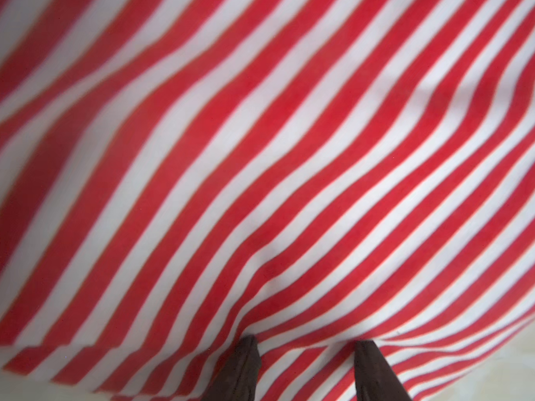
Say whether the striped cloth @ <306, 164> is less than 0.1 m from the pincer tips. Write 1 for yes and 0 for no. 1
